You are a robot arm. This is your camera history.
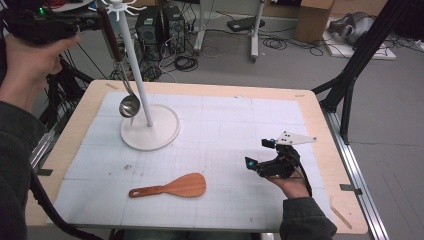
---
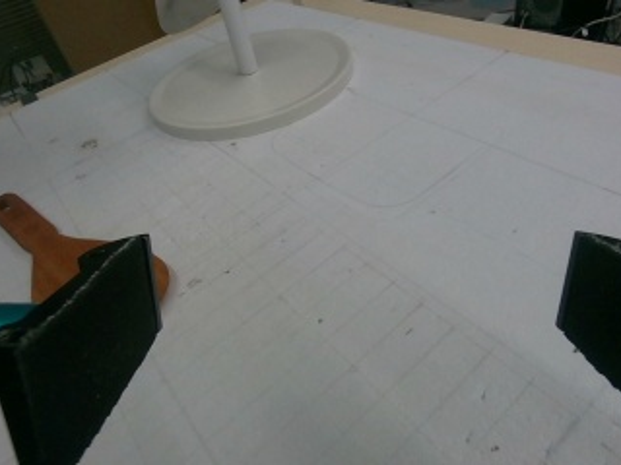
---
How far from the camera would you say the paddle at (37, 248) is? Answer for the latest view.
approximately 29.1 centimetres
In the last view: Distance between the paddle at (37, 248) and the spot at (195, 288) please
approximately 13.0 centimetres
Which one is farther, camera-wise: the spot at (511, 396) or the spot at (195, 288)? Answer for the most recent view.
the spot at (195, 288)
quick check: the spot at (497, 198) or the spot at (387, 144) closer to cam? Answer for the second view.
the spot at (497, 198)
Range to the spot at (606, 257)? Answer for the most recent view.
approximately 7.5 centimetres
